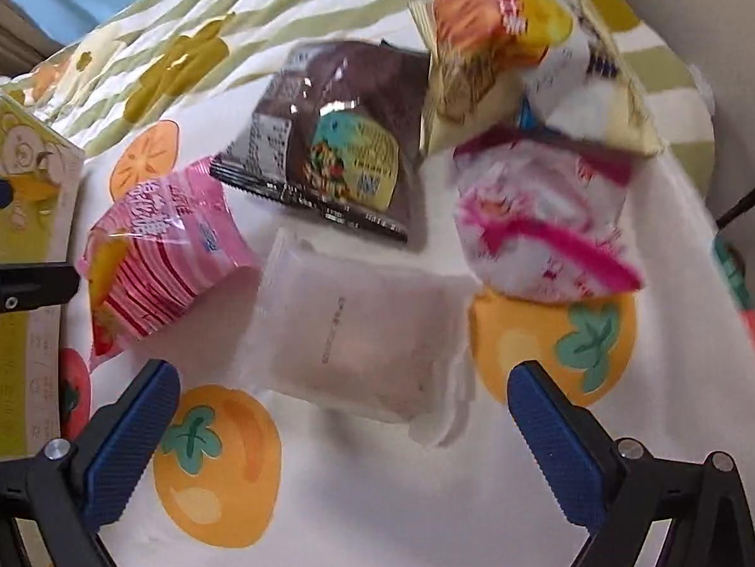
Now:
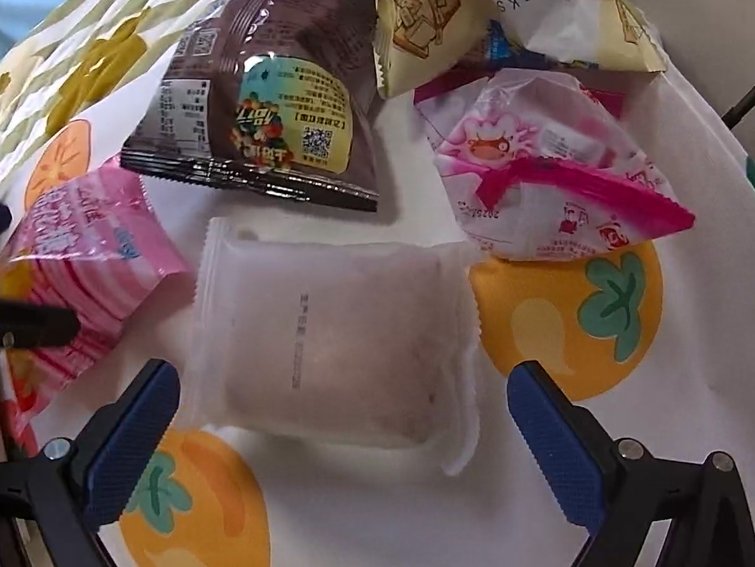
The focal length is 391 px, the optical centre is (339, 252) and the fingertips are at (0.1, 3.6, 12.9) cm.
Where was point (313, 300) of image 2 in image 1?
[347, 302]
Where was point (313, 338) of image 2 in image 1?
[342, 330]
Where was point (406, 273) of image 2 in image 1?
[417, 294]
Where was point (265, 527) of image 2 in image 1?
[277, 476]
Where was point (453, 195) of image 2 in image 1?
[464, 239]
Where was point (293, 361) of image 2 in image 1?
[326, 344]
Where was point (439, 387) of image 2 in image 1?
[428, 381]
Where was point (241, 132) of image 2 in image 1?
[311, 167]
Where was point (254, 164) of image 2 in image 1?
[319, 193]
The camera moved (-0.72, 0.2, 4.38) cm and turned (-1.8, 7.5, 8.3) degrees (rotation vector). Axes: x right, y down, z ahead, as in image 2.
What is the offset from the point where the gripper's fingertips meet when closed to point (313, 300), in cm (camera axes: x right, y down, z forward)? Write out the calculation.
In image 1: (347, 302)
Lens distortion: too large to triangulate
Estimated depth ≈ 12.0 cm
Right of the camera = (x - centre x) × depth / focal length = (313 - 339) × 12.0 / 391 = -0.8 cm
Down from the camera = (y - centre y) × depth / focal length = (300 - 252) × 12.0 / 391 = 1.5 cm
From the fingertips = (right, down, depth) - fingertips = (-0.8, 1.5, 12.0) - (0.1, 3.6, 12.9) = (-0.9, -2.1, -0.9) cm
Would closing now pinch that exact spot? no
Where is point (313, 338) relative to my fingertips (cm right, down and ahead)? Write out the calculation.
In image 1: (342, 330)
Lens distortion: small
Without the rotation = (342, 330) rotated by (1.8, -7.5, -8.3) degrees = (301, 320)
Parallax in y = 320 - 338 = -18 px
Pixels from centre = 320 - 252 = 68 px
Depth = (focal length × move down - pixels from centre × move ahead) / parallax = (391 × 0.2 - 68 × 4.38) / (-18) = (78.2 - 297.84) / (-18) = -219.64 / (-18) = 12.2 cm
Right of the camera = (x - centre x) × depth / focal length = (313 - 339) × 12.2 / 391 = -0.8 cm
Down from the camera = (y - centre y) × depth / focal length = (338 - 252) × 12.2 / 391 = 2.7 cm
From the fingertips = (right, down, depth) - fingertips = (-0.8, 2.7, 12.2) - (0.1, 3.6, 12.9) = (-0.9, -0.9, -0.7) cm
Would closing now pinch that exact spot? maybe
